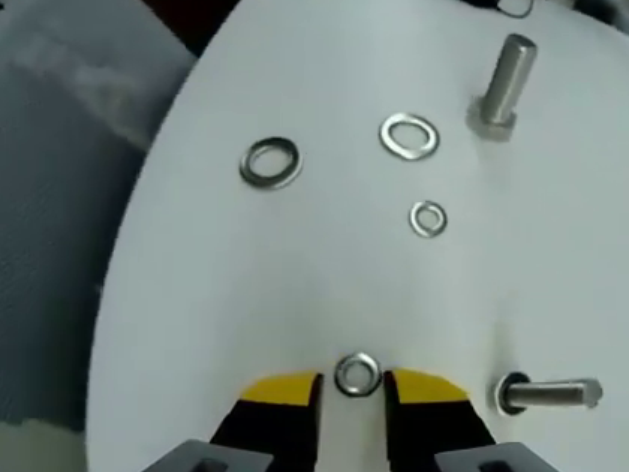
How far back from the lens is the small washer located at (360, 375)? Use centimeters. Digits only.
12.3
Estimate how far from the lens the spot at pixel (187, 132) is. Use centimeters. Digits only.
19.6
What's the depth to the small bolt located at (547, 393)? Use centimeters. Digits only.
7.8
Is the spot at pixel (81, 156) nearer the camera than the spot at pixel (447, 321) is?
No.
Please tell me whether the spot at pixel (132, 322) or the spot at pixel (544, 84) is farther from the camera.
spot at pixel (544, 84)
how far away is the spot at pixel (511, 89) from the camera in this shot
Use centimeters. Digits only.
13.8
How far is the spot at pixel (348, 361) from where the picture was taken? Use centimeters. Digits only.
12.5
